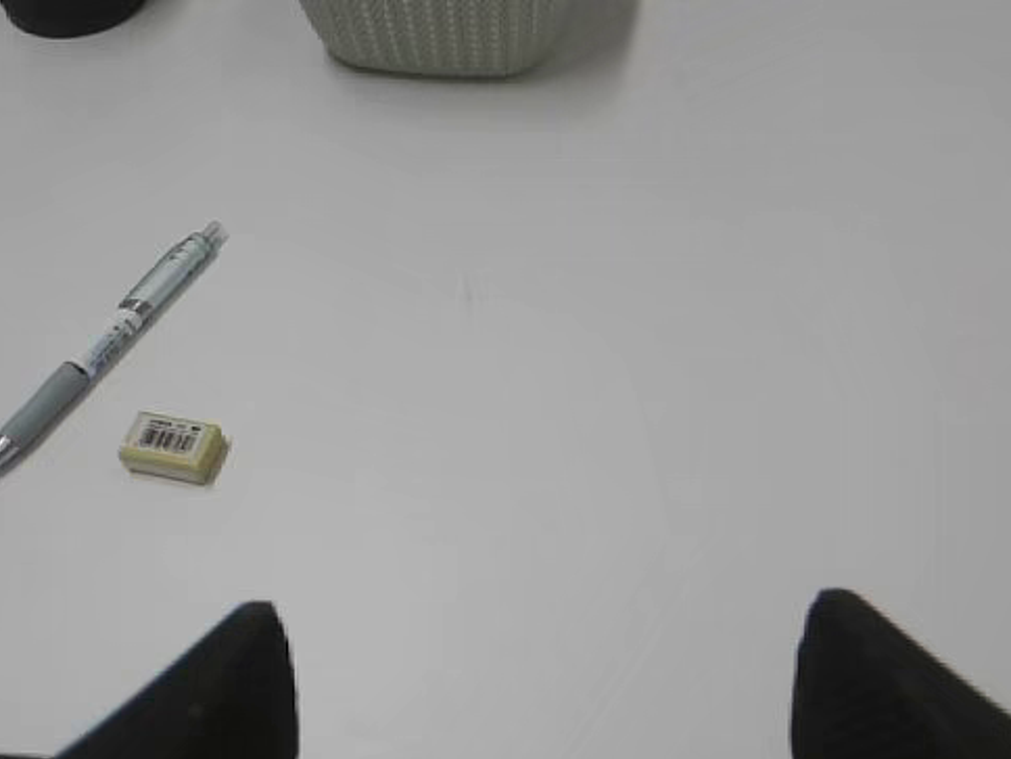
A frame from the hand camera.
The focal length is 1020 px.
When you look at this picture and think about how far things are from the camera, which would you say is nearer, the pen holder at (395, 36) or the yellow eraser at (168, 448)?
Looks like the yellow eraser.
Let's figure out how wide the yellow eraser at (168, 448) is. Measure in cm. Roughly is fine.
About 2cm.
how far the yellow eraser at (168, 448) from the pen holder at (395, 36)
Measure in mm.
Straight line: 237mm.
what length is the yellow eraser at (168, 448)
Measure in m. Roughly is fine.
0.04m end to end.
